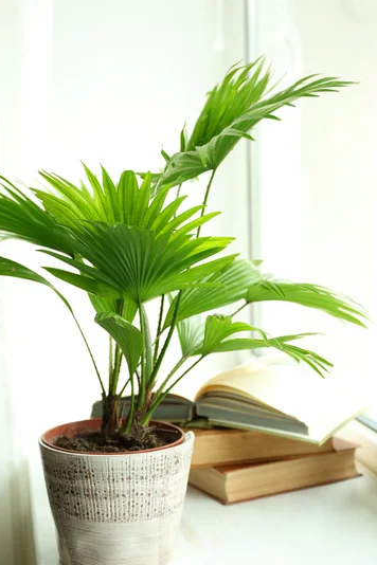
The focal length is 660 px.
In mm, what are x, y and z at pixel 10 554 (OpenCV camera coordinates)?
(-295, 450, 1096)

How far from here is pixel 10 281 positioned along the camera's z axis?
109 cm

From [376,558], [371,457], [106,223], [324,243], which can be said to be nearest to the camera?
[106,223]

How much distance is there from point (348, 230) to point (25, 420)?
26.8 inches

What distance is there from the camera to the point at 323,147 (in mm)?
1337

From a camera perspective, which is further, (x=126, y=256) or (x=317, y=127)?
(x=317, y=127)

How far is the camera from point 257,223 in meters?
1.64

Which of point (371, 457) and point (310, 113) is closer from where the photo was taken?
point (371, 457)

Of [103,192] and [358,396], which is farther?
[358,396]

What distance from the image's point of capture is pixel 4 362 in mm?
1076

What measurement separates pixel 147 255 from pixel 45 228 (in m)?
0.12

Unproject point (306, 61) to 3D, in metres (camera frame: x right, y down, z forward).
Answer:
(0.25, -0.46, 1.37)

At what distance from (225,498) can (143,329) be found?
0.35 meters

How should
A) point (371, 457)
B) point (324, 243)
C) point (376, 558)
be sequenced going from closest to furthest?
point (376, 558)
point (371, 457)
point (324, 243)

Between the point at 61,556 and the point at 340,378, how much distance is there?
2.38ft

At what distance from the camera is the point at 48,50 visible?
1207 mm

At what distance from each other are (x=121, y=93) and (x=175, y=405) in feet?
2.61

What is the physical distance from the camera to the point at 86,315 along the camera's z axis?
4.65 ft

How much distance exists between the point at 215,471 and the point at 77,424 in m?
0.23

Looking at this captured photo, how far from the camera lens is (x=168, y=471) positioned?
69 centimetres

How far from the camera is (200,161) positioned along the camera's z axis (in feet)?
2.19

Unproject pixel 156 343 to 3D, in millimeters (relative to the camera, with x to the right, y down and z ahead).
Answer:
(-36, 69, 743)

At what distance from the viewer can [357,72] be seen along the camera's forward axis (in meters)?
1.18
